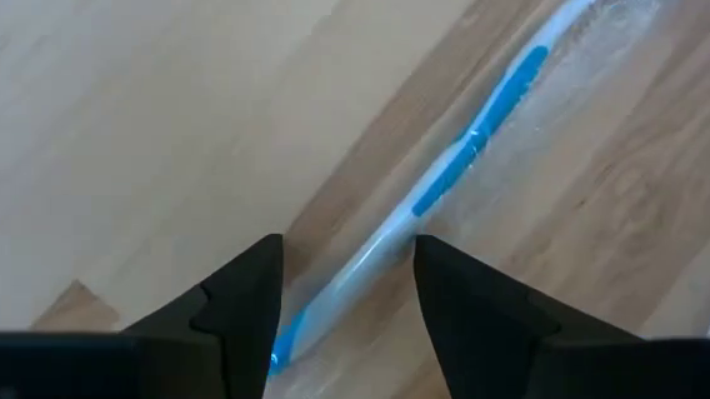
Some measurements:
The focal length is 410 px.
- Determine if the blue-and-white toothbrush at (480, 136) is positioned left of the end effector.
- No
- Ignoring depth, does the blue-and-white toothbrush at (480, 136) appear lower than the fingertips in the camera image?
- No.
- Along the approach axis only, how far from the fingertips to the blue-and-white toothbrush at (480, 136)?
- Something like 1.7 cm.
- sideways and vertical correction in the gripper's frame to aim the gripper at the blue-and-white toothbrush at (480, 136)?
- Move 3.8 cm right and 2.7 cm up.
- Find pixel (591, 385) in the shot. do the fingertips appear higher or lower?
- The fingertips are higher in the shot.
